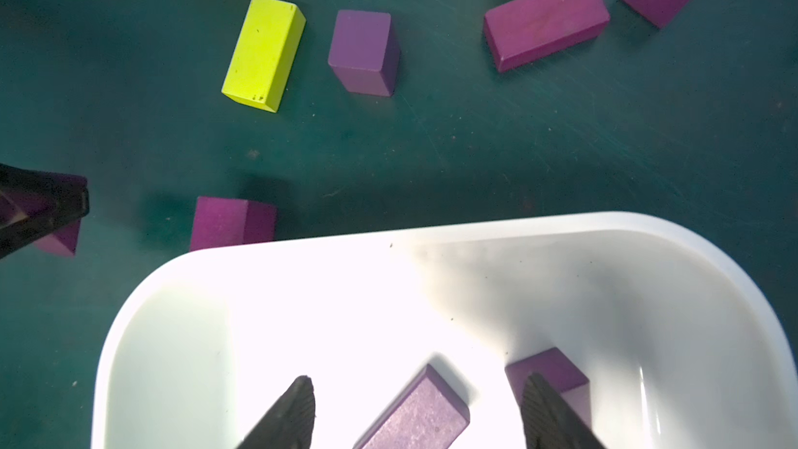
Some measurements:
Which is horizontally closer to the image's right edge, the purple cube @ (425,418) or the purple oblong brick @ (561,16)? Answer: The purple oblong brick.
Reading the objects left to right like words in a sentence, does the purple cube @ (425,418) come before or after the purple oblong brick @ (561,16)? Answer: Before.
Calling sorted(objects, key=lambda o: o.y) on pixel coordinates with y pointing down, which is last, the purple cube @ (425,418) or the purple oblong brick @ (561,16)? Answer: The purple cube.
